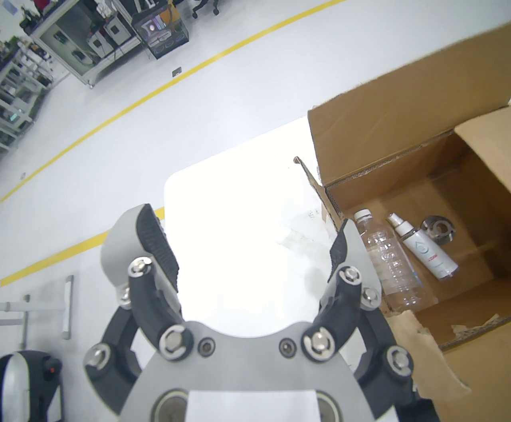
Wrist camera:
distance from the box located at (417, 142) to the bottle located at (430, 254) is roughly 19 cm
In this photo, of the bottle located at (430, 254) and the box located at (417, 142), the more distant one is the bottle.
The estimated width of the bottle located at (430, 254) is 4 cm.
